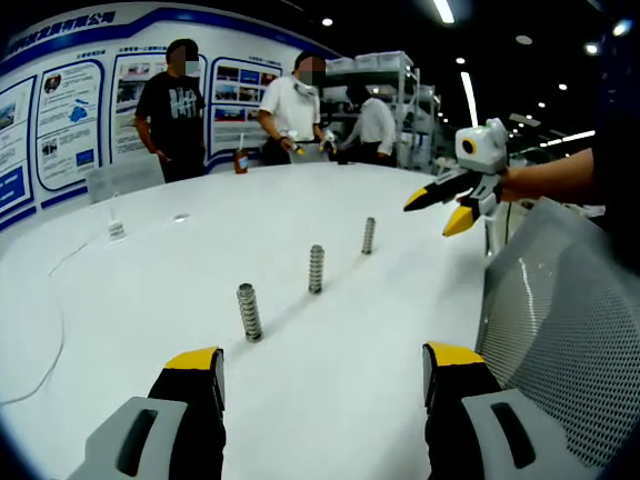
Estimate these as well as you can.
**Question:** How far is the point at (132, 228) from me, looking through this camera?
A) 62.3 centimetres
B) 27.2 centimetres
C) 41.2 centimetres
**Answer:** C

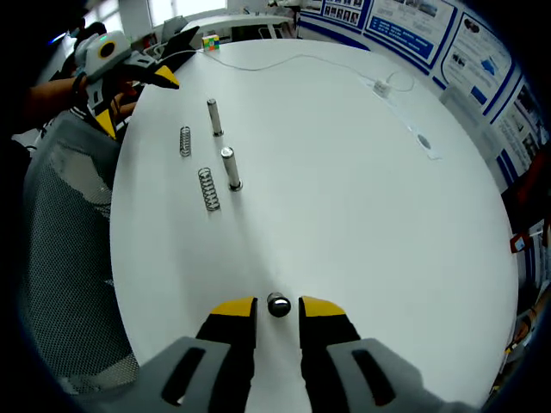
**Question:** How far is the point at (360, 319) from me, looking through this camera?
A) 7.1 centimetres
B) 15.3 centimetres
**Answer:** B

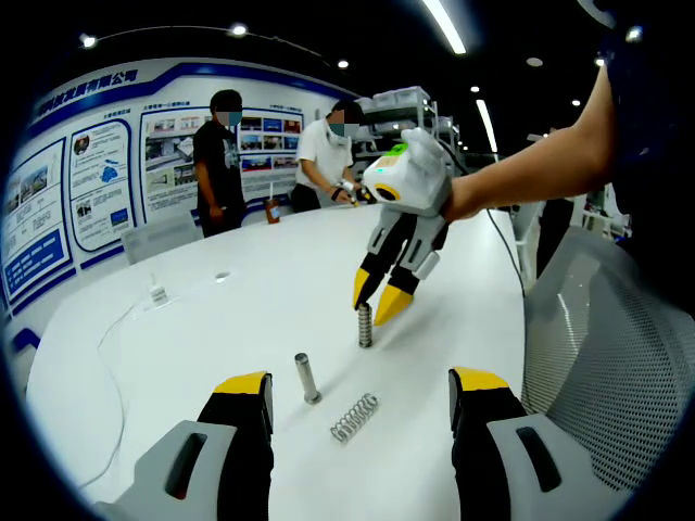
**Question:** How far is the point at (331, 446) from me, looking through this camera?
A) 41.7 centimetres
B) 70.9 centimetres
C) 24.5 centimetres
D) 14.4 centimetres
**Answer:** D

